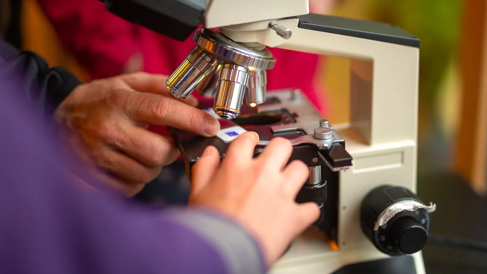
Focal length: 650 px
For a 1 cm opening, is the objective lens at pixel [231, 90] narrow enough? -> no
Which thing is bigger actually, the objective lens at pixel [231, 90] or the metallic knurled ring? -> metallic knurled ring
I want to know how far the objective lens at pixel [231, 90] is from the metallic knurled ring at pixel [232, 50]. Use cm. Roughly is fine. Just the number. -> 3
